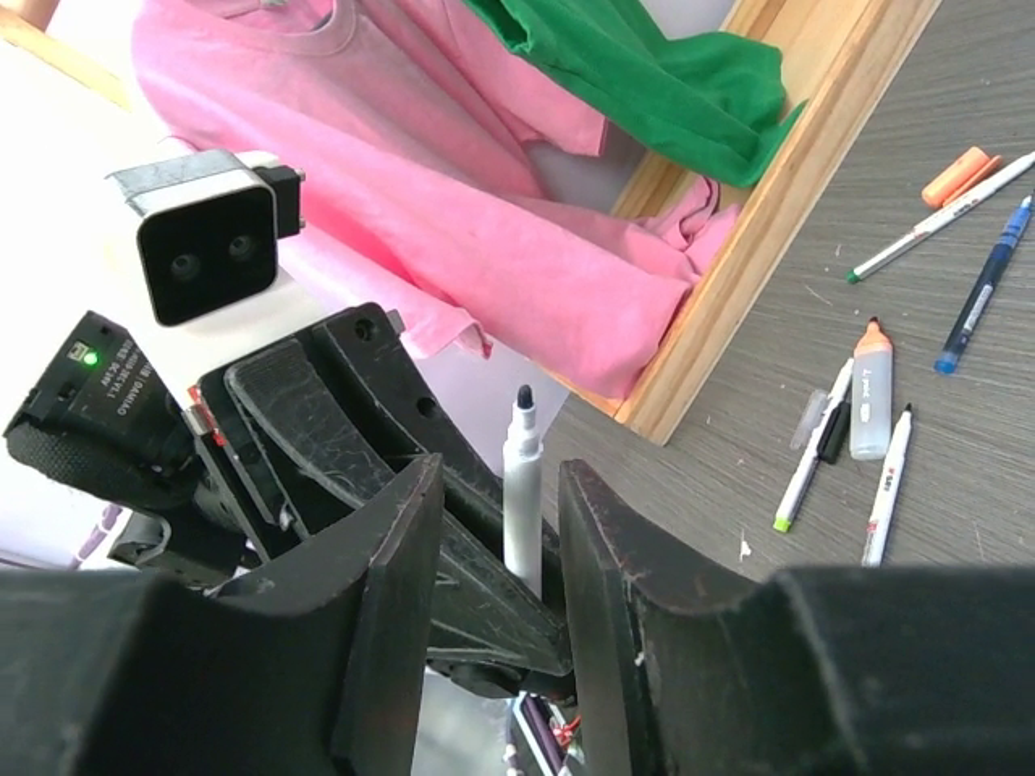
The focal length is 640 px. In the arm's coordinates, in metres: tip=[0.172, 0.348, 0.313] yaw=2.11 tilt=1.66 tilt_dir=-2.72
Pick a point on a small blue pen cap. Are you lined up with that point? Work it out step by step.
Small blue pen cap: at (946, 364)
Going straight down, the gripper lands: right of the picture
Gap right in the picture ≈ 0.065 m, ignoring height (the point only appears left of the landing spot because of the viewpoint)
Gap up in the picture ≈ 0.194 m
Picture right, in the arm's axes = (cos(yaw), sin(yaw)) = (cos(2.11), sin(2.11)) = (-0.513, 0.858)
Picture up, in the arm's axes = (-sin(yaw), cos(yaw)) = (-0.858, -0.513)
Move = gap right × picture right + gap up × picture up = 0.065 × (-0.513, 0.858) + 0.194 × (-0.858, -0.513) = (-0.200, -0.044) m
Target = tip + move = (0.172, 0.348) + (-0.200, -0.044) = (-0.028, 0.304) m
Distance to move = √((-0.200)² + (-0.044)²) = 0.205 m
Lined up (within 0.02 m)? 0.205 ≥ 0.02, so no
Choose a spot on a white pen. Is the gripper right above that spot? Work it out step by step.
White pen: at (799, 484)
Going straight down, the gripper lands: right of the picture
Gap right in the picture ≈ -0.045 m
Gap up in the picture ≈ 0.175 m
Picture right, in the arm's axes = (cos(yaw), sin(yaw)) = (cos(2.11), sin(2.11)) = (-0.513, 0.858)
Picture up, in the arm's axes = (-sin(yaw), cos(yaw)) = (-0.858, -0.513)
Move = gap right × picture right + gap up × picture up = -0.045 × (-0.513, 0.858) + 0.175 × (-0.858, -0.513) = (-0.127, -0.128) m
Target = tip + move = (0.172, 0.348) + (-0.127, -0.128) = (0.045, 0.220) m
Distance to move = √((-0.127)² + (-0.128)²) = 0.180 m
Lined up (within 0.02 m)? 0.180 ≥ 0.02, so no
